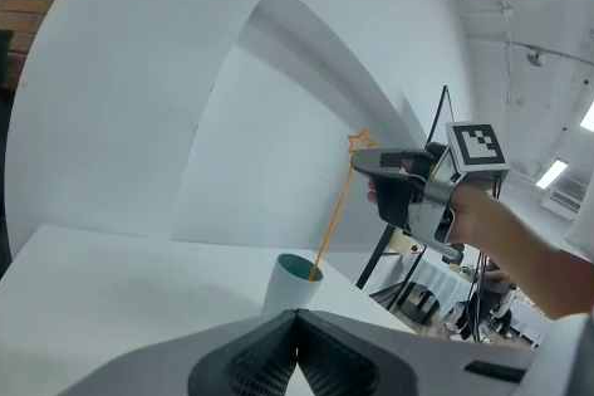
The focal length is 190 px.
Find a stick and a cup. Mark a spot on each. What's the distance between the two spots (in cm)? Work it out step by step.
Stick: at (337, 208), depth ≈ 100.8 cm
Cup: at (290, 288), depth ≈ 26.2 cm
Offset across the image ≈ 29.8 cm
Depth offset = 100.8 - 26.2 = 74.6 cm
Total distance = √(offset across the image² + depth offset²) = √(29.8² + 74.6²) = 80.3 cm
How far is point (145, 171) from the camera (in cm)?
32.4
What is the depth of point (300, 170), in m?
0.771
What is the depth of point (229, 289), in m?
0.350
